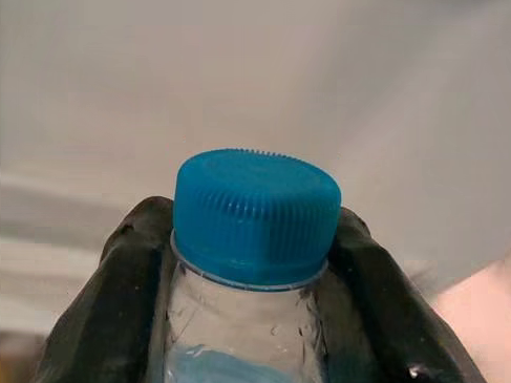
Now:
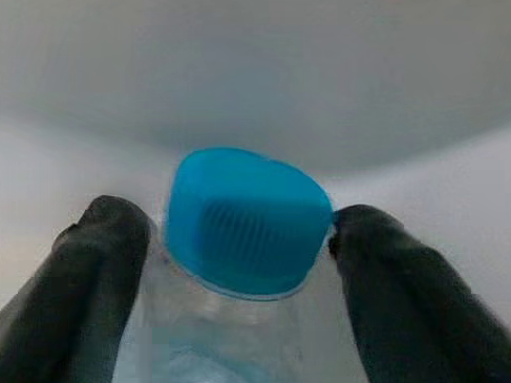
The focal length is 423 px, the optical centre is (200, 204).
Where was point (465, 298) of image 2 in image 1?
on the gripper
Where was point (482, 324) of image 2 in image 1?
on the gripper
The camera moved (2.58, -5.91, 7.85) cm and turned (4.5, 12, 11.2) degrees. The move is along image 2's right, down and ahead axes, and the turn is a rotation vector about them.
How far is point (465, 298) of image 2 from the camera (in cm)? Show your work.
Same point in image 1: it moves with the camera, so can't triangulate
Estimated depth ≈ 6.4 cm
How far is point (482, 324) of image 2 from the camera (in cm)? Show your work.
Same point in image 1: it moves with the camera, so can't triangulate
Estimated depth ≈ 6.0 cm
